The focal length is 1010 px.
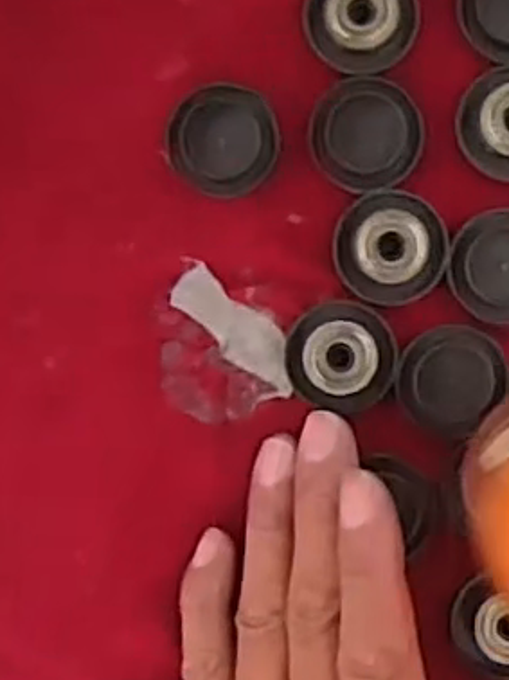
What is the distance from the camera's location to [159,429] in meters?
0.313

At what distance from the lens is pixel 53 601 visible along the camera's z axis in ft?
1.064

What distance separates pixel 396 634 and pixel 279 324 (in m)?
0.098

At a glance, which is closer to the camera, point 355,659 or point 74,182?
point 355,659

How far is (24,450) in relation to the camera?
0.326m

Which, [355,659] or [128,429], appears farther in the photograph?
[128,429]

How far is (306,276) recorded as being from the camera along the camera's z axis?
307 mm

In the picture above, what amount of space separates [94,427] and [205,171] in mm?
86

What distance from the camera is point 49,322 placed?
32.1 cm

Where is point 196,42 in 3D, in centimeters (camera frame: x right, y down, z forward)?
(-1.7, -8.9, 30.8)

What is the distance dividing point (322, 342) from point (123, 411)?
6.8cm

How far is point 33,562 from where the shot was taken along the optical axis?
1.069 feet

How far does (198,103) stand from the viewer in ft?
0.985

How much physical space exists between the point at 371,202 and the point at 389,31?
0.050m

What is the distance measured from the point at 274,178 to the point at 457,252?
0.194ft

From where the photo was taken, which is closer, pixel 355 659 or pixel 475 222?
pixel 355 659

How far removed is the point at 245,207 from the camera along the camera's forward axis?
30.7 centimetres

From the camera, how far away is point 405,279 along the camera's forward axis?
0.293 metres

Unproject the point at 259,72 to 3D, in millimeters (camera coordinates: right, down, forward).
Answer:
(2, -80, 306)

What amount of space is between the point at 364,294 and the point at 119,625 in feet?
0.418

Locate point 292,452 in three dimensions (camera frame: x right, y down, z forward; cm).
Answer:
(1.1, 3.3, 29.6)
